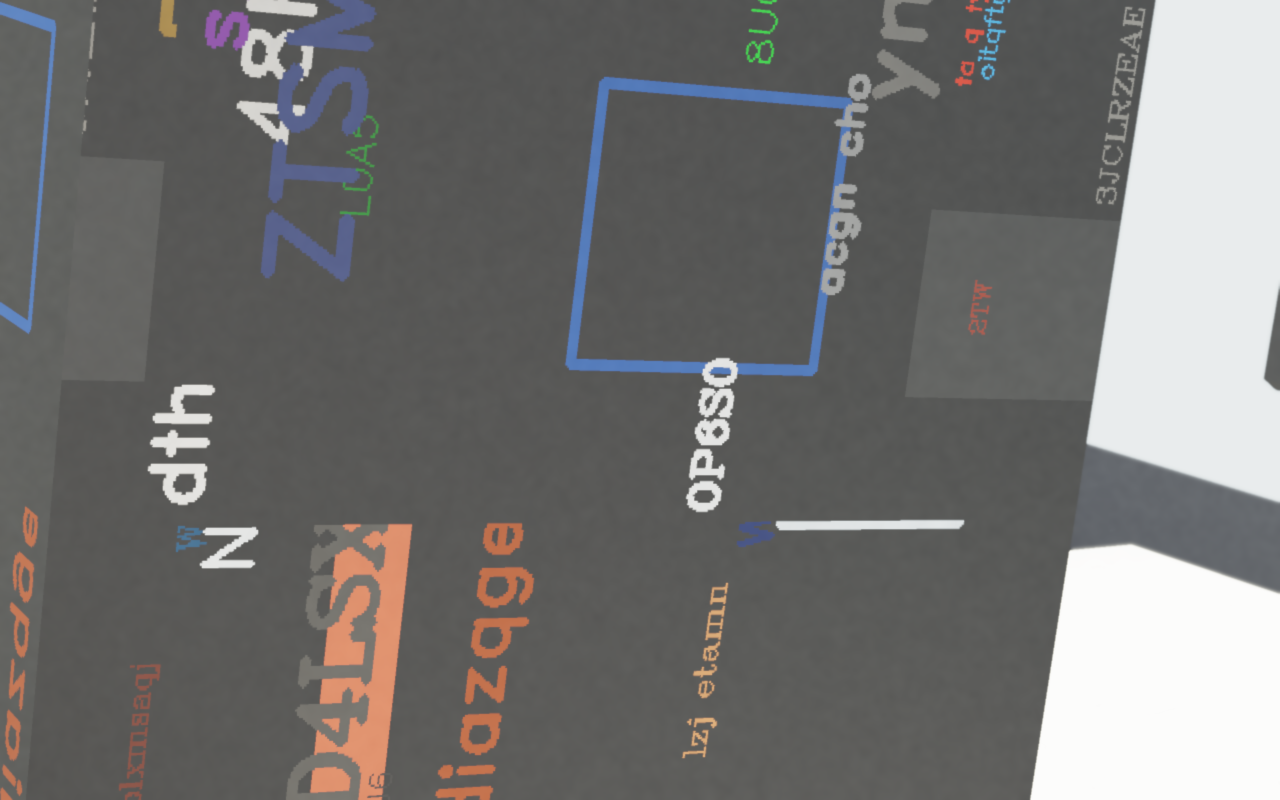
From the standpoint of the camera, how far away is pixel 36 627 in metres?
0.345

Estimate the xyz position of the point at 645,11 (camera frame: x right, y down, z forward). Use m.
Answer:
(0.001, -0.052, 0.366)

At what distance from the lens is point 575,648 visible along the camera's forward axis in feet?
1.256

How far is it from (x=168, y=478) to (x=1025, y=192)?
137mm

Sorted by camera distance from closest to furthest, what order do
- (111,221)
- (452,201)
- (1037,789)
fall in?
(111,221)
(452,201)
(1037,789)

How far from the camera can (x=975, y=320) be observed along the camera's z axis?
40.4cm

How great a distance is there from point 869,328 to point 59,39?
0.409 feet

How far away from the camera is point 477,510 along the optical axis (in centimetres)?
37.0

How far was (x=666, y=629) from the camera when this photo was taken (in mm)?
390

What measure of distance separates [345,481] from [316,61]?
56mm

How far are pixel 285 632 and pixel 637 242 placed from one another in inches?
2.82

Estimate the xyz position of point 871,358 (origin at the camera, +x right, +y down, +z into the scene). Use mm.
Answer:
(34, -6, 397)

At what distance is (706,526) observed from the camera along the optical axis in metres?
0.389

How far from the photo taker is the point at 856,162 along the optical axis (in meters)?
0.388

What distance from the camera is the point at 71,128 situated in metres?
0.336

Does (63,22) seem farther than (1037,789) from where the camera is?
No

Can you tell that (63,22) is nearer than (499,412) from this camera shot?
Yes

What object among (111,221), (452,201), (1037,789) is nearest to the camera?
(111,221)

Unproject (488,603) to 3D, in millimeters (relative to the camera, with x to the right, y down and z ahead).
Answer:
(-21, 28, 374)

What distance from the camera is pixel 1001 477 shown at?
413mm

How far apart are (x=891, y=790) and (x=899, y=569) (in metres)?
0.036

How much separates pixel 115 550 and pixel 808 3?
121 millimetres
